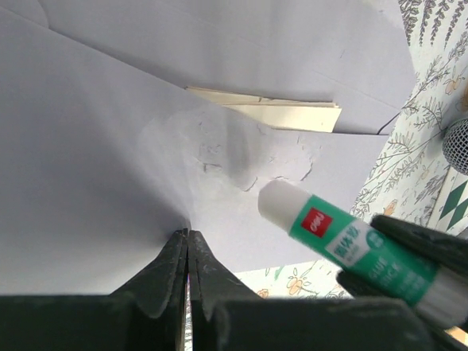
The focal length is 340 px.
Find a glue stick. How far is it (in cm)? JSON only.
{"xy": [440, 293], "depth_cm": 10.7}
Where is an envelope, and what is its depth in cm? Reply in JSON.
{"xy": [115, 161], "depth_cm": 11.8}
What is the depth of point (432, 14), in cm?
18.4
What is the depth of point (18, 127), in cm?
9.6
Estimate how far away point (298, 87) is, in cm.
15.2
